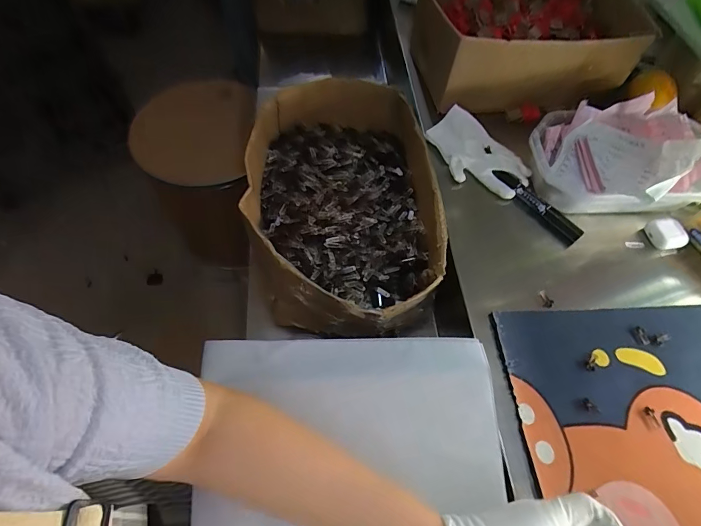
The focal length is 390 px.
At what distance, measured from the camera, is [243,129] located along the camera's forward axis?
0.937 m

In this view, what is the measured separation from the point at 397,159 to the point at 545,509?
600 millimetres

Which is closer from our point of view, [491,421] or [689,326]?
[491,421]

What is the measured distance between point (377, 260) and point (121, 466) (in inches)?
17.06

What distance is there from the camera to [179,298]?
1683mm

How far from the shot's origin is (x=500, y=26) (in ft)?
2.261

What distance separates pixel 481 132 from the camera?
0.640 meters

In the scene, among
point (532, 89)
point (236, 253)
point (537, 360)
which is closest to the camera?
point (537, 360)

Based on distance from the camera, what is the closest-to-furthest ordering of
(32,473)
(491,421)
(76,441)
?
1. (32,473)
2. (76,441)
3. (491,421)

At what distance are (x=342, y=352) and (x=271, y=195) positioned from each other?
0.351m

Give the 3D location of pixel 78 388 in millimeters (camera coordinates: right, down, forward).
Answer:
(-150, 69, 216)

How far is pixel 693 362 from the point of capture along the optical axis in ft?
1.550

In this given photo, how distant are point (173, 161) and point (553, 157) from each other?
966 millimetres

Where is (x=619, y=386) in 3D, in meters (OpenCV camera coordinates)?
(0.307, 0.141, 0.451)

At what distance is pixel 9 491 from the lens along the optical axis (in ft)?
0.589

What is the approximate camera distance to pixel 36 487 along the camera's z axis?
0.187 meters

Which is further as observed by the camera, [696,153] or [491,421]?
[696,153]

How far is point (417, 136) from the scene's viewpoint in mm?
659

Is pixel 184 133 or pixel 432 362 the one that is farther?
pixel 184 133

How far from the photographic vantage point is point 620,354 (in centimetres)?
47.0

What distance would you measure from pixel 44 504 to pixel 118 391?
62mm

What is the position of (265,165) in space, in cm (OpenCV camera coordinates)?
(-14.7, -16.8, 68.3)

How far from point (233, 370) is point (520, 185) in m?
0.472
